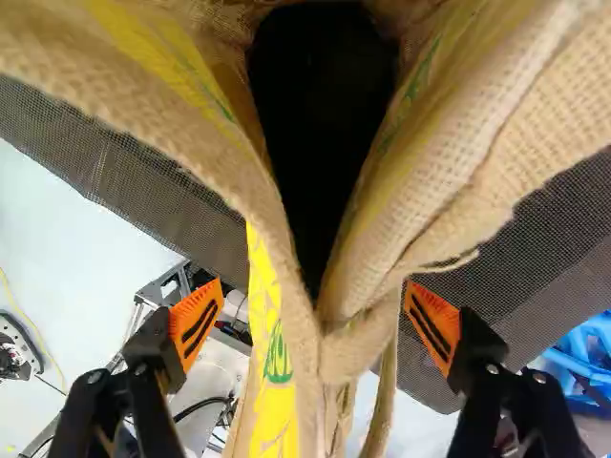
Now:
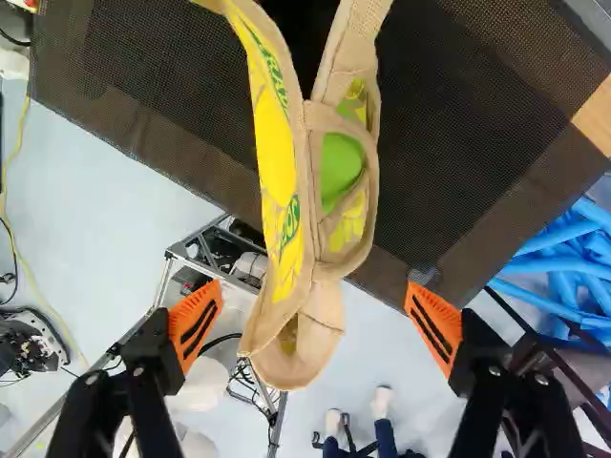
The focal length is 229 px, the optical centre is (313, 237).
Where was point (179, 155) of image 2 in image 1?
[148, 200]
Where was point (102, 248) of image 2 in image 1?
[81, 259]
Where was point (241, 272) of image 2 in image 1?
[226, 315]
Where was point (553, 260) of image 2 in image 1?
hidden
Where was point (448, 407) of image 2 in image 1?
[441, 447]
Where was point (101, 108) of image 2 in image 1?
[54, 135]
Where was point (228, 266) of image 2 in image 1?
hidden
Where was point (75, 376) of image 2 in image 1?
[49, 385]
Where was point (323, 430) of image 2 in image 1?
out of view
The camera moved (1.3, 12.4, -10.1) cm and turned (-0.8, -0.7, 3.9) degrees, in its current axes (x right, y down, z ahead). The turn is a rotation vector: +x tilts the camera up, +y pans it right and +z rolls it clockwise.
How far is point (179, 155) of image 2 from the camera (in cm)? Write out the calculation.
Same point in image 1: (148, 200)
Lens distortion: small
Without the rotation = (148, 200) rotated by (0.8, 0.7, -3.9) degrees = (150, 208)
Shift in y = 208 - 155 = 53 px
Pixels from centre = 208 - 237 = -29 px
Depth = (focal length * move down - pixels from centre * move ahead) / shift = (229 * 12.4 - (-29) * (-10.1)) / 53 = (2839.6 - 292.9) / 53 = 2546.7 / 53 = 48.1 cm
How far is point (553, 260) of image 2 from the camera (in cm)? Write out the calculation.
Same point in image 1: hidden, so can't triangulate
Estimated depth: about 98.6 cm
